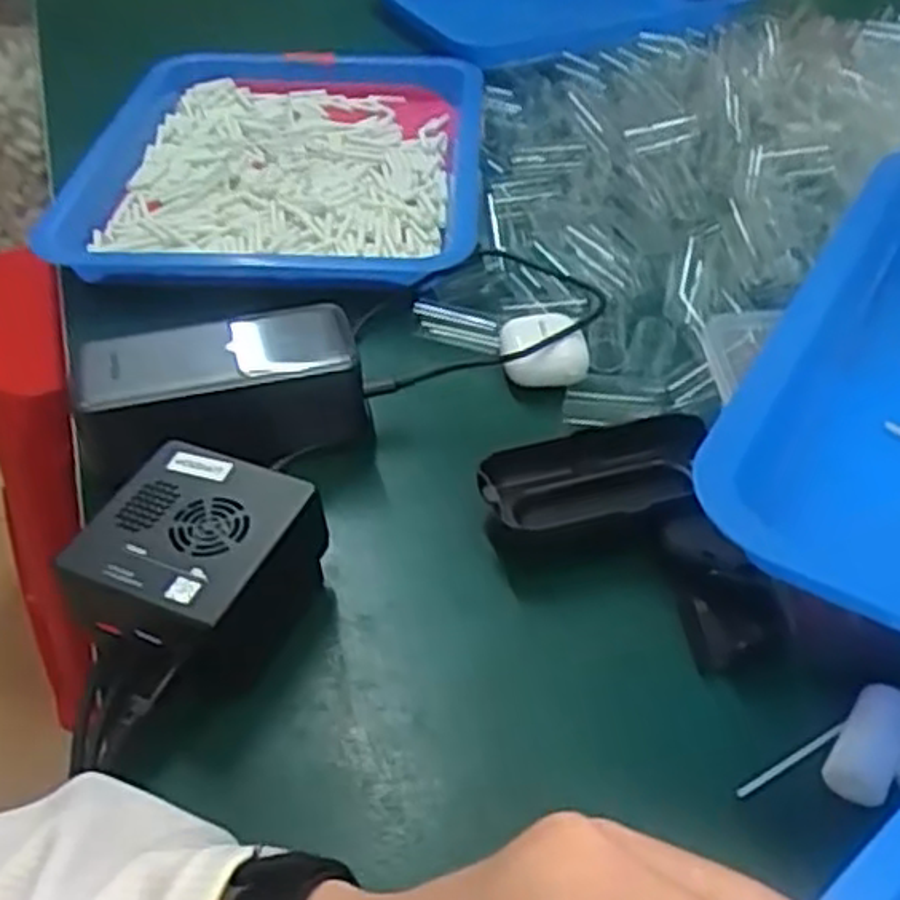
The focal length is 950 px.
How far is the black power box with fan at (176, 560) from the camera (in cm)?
37.2
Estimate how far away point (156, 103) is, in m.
0.642
